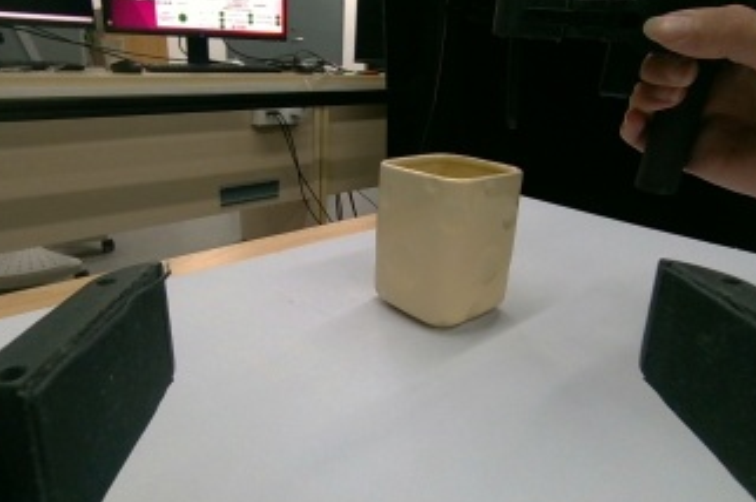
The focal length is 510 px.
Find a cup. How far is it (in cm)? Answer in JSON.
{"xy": [447, 238], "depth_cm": 33.3}
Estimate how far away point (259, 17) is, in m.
1.769
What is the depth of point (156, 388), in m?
0.089
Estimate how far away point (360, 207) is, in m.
2.092
